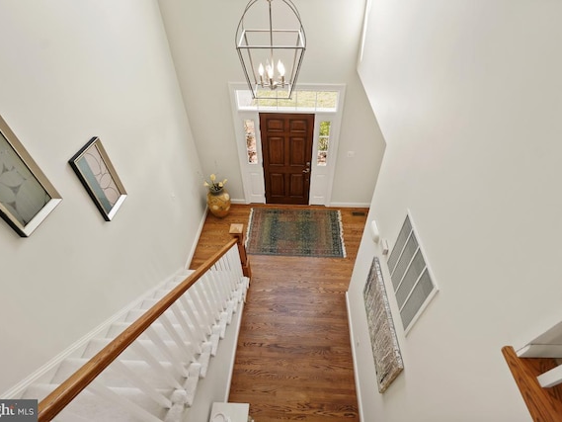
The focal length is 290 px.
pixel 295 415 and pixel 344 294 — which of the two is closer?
pixel 295 415

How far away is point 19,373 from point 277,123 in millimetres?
3573

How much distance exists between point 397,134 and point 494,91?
101 cm

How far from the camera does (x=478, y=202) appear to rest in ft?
3.58

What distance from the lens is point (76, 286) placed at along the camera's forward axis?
78.1 inches

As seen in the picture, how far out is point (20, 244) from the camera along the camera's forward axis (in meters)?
1.60

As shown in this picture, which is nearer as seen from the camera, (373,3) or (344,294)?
(373,3)

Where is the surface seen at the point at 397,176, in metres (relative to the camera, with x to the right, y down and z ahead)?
(0.83, -0.25, 2.02)

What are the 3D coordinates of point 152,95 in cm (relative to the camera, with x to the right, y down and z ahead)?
(-135, -121, 302)

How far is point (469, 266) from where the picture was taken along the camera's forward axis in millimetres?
1114

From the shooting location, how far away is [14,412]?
1.00m

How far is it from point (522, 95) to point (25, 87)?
2.33m

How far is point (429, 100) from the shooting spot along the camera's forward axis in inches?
62.0

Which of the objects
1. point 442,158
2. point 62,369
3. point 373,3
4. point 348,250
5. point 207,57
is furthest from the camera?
point 348,250

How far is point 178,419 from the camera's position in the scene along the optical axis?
1.54m

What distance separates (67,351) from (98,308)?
330mm

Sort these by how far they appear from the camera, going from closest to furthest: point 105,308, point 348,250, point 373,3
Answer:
point 105,308
point 373,3
point 348,250

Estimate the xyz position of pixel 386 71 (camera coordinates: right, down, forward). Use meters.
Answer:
(0.87, -1.14, 2.33)

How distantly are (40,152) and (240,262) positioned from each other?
207 cm

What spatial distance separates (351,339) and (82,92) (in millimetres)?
3336

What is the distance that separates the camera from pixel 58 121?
1.83m

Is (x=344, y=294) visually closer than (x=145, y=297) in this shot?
No

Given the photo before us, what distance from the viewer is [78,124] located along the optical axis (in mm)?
1996
